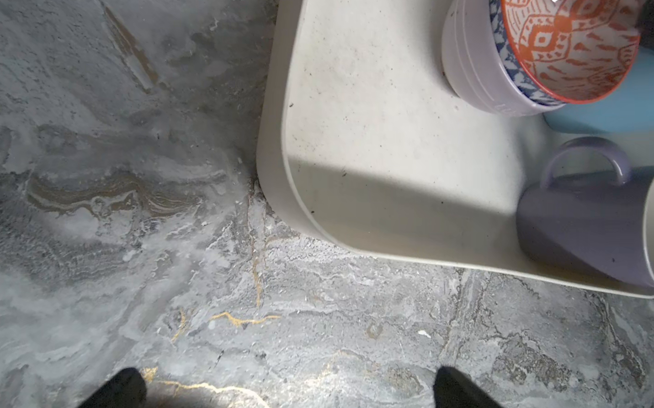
Guess how far point (125, 45) is from the lens. Reply in plain English. -> The camera sees point (125, 45) at a depth of 16.7 cm.
What's the distance to point (160, 305) from the camera position? Reply in plain English. -> By my estimate, point (160, 305) is 17.1 cm from the camera.
Please give distance of point (615, 31) from point (38, 352). Reply in plain English. -> Point (615, 31) and point (38, 352) are 41.7 cm apart.
how about point (38, 352), is it farther than 8.8 cm from the camera -> Yes
